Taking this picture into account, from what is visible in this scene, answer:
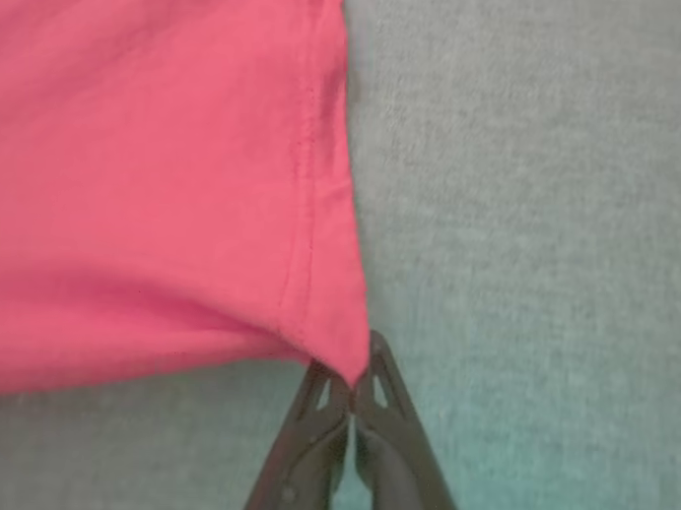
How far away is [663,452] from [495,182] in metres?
0.090

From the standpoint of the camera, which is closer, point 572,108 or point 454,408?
point 454,408

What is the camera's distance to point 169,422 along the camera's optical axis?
0.127 meters

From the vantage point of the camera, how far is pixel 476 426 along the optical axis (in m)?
0.124

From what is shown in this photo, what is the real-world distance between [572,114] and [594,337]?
0.255ft

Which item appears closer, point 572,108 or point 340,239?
point 340,239

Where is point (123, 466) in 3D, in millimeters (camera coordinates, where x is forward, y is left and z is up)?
(124, 58, -56)

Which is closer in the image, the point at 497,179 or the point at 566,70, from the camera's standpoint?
the point at 497,179

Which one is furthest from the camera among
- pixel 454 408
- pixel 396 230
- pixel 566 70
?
pixel 566 70

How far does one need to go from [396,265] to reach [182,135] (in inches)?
3.14

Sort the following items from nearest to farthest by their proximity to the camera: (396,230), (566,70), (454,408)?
(454,408), (396,230), (566,70)

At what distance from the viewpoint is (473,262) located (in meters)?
0.143

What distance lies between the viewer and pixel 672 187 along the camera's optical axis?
153 millimetres

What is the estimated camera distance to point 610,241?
0.478ft

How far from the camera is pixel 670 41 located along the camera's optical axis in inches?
7.21

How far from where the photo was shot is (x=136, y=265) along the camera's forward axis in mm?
132

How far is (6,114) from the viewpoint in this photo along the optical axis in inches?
6.49

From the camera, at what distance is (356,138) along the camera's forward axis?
162 millimetres

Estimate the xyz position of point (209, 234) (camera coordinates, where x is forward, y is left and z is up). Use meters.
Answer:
(0.139, 0.037, 0.006)

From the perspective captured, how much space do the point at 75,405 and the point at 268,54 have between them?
12.7 cm

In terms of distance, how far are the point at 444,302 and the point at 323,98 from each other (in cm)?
7.7

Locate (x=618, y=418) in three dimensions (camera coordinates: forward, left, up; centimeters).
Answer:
(12.4, -7.4, -4.4)

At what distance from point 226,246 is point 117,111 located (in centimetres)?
6.7
